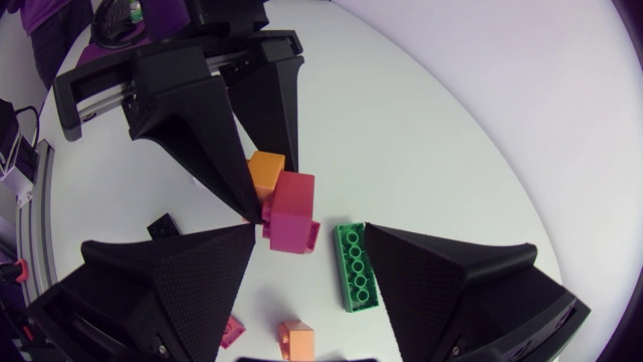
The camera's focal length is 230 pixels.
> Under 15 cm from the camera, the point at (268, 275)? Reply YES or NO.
NO.
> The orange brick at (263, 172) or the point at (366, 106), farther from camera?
The point at (366, 106), by depth.
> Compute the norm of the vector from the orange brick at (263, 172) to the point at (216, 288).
roughly 6.5 cm
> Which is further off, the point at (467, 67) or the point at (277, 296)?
The farther one is the point at (467, 67).
